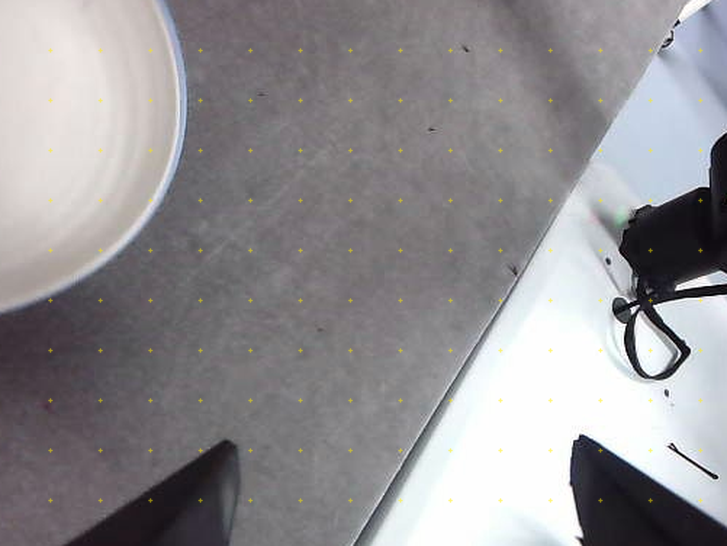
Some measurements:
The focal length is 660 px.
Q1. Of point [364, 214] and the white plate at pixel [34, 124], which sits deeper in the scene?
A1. Point [364, 214].

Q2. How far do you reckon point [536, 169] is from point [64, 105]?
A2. ~30.6 cm.

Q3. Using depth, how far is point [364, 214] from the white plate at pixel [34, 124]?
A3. ~16.7 cm.

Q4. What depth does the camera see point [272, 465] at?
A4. ~30.9 cm.

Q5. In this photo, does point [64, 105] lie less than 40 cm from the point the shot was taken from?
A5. Yep.

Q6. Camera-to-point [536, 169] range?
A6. ~46.8 cm.

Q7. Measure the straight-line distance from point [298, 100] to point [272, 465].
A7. ~19.9 cm.

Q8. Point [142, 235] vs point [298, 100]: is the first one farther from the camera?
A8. Nope.

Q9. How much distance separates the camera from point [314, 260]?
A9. ~35.3 cm.

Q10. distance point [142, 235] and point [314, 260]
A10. ~8.6 cm.

